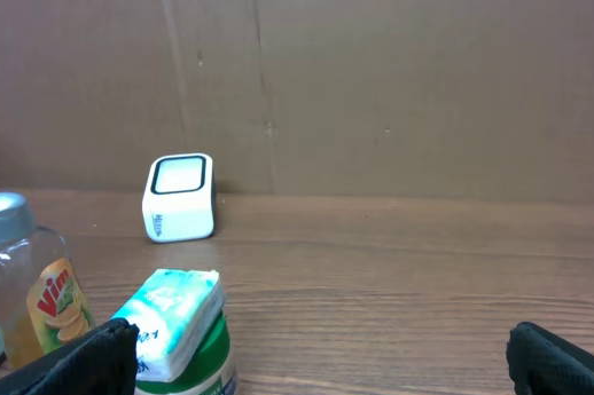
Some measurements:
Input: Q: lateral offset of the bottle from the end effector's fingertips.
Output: 209 mm to the left
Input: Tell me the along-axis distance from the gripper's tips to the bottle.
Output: 133 mm
